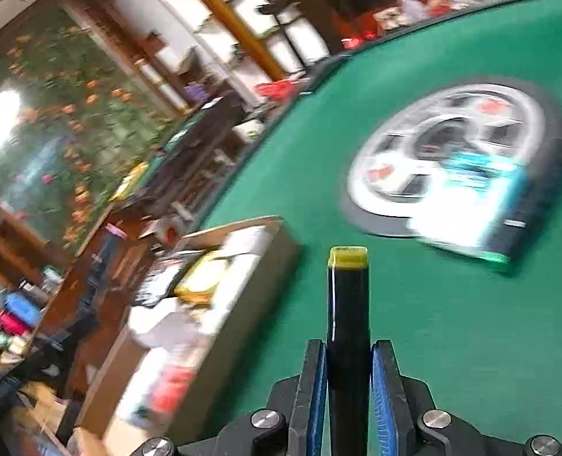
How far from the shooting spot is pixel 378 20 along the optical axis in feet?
6.877

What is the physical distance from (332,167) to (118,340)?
0.338m

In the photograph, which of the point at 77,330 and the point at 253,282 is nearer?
the point at 77,330

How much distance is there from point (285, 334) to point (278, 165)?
0.306 m

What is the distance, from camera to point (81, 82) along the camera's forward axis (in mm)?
2815

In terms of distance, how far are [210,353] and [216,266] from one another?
0.315 ft

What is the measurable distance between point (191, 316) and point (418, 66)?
1.435 ft

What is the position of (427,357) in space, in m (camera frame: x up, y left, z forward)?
(-0.070, -0.078, 0.171)

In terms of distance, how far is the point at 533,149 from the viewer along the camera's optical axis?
208mm

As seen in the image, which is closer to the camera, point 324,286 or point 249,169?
point 324,286

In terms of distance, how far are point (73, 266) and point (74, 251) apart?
0.549ft

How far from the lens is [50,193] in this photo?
8.672ft

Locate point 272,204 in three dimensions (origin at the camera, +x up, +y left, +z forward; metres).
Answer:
(0.028, 0.011, 0.439)

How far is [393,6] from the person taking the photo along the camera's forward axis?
77.34 inches

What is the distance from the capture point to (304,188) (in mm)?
409

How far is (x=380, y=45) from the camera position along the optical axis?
64.0 centimetres

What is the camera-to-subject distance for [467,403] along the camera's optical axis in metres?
0.138

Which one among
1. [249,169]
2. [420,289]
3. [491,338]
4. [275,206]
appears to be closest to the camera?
[491,338]

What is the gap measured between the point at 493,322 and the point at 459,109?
233mm

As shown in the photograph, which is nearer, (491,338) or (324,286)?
(491,338)

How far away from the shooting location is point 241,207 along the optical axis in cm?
50.8

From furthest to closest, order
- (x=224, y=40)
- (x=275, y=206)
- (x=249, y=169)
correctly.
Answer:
(x=224, y=40) > (x=249, y=169) > (x=275, y=206)

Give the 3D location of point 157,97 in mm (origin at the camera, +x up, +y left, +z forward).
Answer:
(1333, 1295, 3322)
